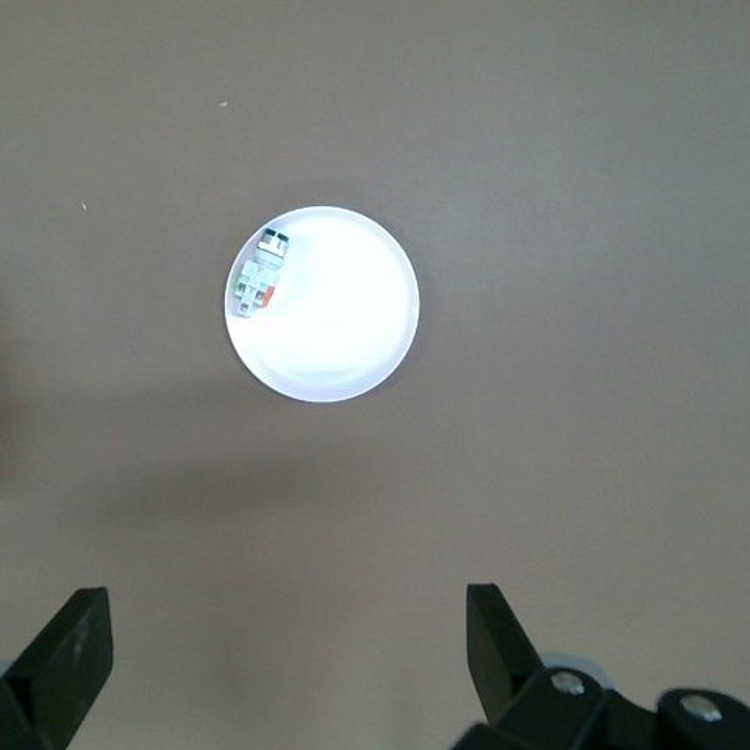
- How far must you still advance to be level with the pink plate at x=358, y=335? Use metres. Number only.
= 0.431
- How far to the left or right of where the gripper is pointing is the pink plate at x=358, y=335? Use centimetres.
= 4.4 to the right
